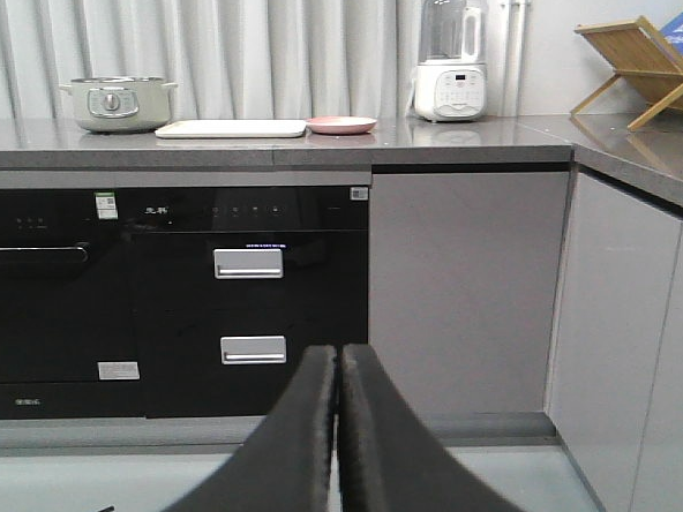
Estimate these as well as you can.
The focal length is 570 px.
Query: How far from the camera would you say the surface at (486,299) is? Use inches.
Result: The surface at (486,299) sits about 56.6 inches away.
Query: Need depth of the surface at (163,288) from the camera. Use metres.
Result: Approximately 1.415 metres.
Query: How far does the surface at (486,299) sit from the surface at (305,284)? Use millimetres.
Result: Just about 454 millimetres.
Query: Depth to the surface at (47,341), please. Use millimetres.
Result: It's 1448 millimetres away.
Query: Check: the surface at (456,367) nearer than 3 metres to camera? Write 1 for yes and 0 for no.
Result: 1
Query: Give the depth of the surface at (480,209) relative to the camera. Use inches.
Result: The depth is 53.3 inches.
